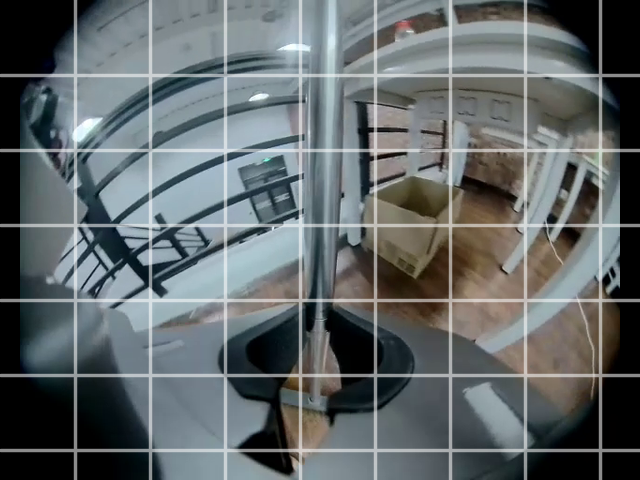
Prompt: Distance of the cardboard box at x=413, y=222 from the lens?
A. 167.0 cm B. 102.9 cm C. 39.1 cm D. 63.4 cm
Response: C

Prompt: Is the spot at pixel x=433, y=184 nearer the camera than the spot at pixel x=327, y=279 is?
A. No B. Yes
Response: A

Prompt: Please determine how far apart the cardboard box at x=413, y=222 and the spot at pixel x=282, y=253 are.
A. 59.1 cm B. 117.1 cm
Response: A

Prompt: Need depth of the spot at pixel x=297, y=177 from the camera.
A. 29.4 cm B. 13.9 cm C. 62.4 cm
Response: C

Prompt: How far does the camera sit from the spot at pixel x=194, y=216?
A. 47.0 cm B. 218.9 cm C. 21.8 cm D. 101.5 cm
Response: A

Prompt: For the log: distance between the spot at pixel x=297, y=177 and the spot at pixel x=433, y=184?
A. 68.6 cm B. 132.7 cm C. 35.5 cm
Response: A

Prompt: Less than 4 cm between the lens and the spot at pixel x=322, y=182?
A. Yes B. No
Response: B

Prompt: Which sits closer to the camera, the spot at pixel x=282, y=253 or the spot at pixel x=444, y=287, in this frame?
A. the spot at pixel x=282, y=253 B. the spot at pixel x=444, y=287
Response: B

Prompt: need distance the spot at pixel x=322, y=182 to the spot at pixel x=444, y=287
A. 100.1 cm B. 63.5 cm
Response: B

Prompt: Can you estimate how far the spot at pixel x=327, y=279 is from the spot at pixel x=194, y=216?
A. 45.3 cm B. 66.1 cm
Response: B

